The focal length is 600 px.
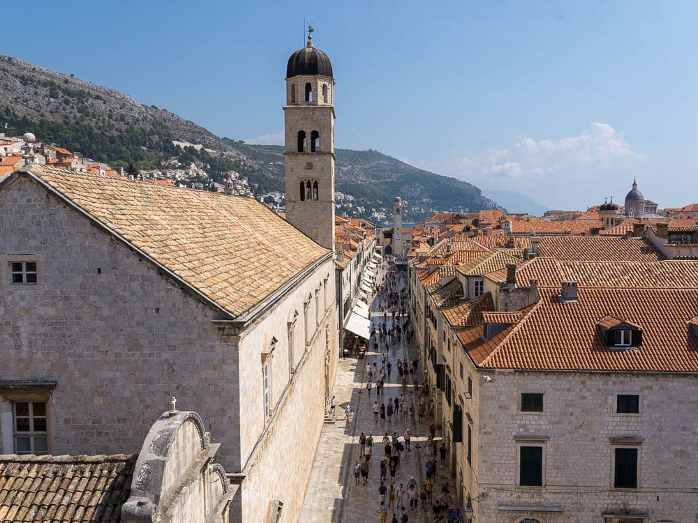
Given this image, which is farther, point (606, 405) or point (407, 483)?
point (407, 483)

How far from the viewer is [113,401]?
1368cm

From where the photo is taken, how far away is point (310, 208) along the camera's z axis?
4104 cm

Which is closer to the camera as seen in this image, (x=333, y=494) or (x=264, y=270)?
(x=264, y=270)

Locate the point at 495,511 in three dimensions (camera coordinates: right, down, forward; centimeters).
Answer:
(498, 852, 2040)

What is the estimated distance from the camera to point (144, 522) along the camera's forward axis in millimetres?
8549

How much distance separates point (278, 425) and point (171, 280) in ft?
22.2

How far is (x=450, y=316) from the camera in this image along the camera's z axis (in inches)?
1170

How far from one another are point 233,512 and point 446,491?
14123 mm

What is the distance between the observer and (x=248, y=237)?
23595mm

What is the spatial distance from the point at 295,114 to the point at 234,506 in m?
30.3

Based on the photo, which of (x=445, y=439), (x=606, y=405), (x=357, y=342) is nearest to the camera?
(x=606, y=405)

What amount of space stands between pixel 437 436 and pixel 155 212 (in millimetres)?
21858

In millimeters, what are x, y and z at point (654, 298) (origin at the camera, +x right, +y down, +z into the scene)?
(11860, 1451, 23017)

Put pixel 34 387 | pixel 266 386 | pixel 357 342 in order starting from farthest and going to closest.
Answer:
pixel 357 342, pixel 266 386, pixel 34 387

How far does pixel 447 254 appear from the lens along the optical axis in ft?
189

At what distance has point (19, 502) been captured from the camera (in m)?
9.64

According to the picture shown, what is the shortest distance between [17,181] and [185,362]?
17.5 ft

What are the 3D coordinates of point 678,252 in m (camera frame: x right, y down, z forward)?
(23.20, -0.61, 41.71)

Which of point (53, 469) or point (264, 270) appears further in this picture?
point (264, 270)

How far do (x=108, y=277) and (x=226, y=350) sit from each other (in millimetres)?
3049

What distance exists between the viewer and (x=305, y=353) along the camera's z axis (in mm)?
24777

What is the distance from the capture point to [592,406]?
65.7 ft
